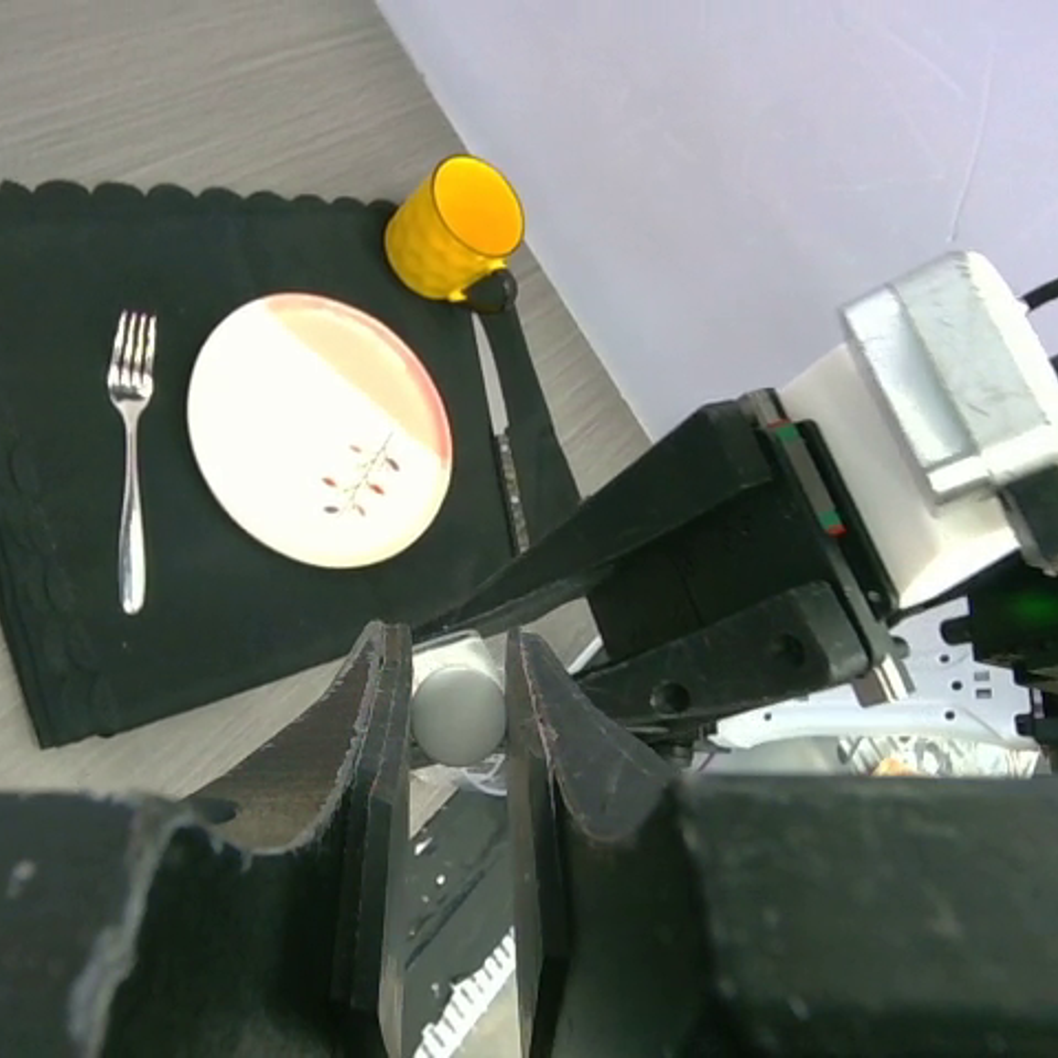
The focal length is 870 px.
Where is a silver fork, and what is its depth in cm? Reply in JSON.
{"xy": [131, 369], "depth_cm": 56.9}
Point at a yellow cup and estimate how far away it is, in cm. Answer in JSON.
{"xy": [459, 225], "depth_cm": 66.9}
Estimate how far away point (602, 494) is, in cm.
22.2
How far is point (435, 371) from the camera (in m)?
0.718
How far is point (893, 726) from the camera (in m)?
0.524
